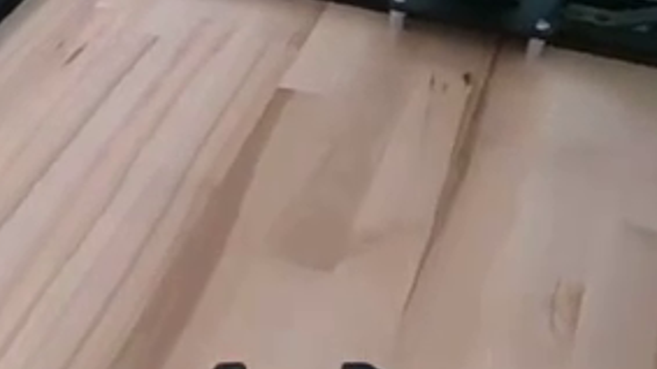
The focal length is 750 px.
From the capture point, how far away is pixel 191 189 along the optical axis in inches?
19.51

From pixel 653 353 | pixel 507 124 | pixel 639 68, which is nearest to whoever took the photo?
pixel 653 353

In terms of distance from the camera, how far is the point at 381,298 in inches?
17.40

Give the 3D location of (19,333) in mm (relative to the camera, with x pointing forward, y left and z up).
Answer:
(410, 178, -85)

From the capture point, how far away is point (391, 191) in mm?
502

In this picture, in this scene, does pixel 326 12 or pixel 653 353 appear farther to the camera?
pixel 326 12

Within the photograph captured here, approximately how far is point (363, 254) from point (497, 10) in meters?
0.246

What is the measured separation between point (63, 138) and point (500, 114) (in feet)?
1.018

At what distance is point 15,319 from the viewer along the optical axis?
1.364ft

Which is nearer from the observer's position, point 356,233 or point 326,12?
point 356,233

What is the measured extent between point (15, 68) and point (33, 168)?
0.118 metres

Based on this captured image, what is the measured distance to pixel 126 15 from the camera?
0.633 m

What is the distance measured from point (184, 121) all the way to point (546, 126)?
0.832 feet

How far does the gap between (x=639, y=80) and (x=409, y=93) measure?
16.7cm

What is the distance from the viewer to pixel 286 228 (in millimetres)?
475

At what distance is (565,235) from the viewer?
0.483 m

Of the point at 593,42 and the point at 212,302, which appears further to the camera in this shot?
the point at 593,42

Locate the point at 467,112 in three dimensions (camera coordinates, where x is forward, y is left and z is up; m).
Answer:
(0.560, -0.096, 0.049)

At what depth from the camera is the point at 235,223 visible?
476mm

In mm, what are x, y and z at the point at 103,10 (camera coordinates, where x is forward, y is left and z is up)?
(637, 192, 147)

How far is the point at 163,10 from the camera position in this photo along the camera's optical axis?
0.639 metres

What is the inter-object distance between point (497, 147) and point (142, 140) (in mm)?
245

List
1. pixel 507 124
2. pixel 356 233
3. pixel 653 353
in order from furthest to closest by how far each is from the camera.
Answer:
pixel 507 124, pixel 356 233, pixel 653 353
